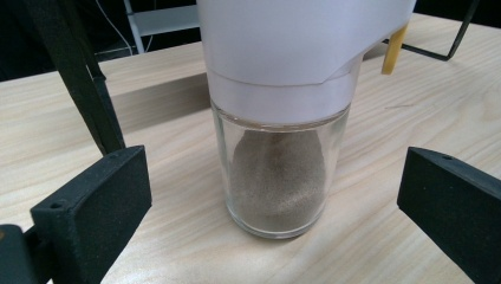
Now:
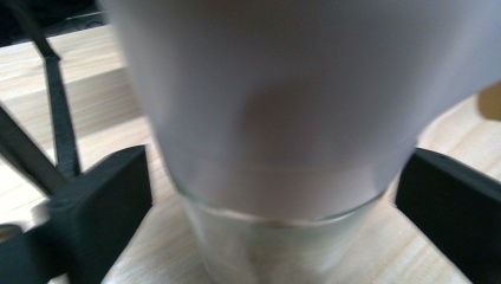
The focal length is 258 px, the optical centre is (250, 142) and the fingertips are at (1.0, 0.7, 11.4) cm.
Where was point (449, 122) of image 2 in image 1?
[424, 125]
